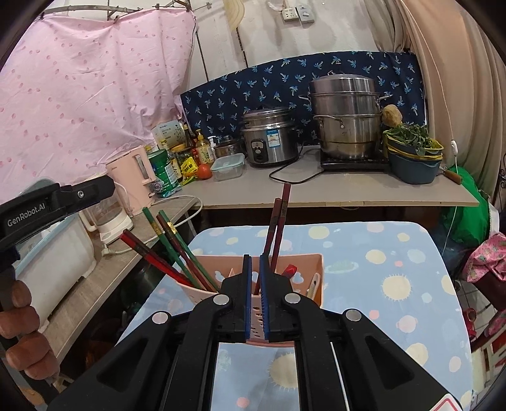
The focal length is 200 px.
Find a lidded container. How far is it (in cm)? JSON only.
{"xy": [228, 166], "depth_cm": 80.4}
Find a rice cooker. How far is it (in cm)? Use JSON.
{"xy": [269, 139], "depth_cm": 78.0}
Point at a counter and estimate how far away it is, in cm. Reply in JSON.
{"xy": [348, 193], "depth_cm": 54.7}
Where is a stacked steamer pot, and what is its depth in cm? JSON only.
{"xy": [348, 120], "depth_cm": 56.2}
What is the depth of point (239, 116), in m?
1.06
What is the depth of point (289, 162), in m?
0.86
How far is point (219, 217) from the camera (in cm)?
72.1
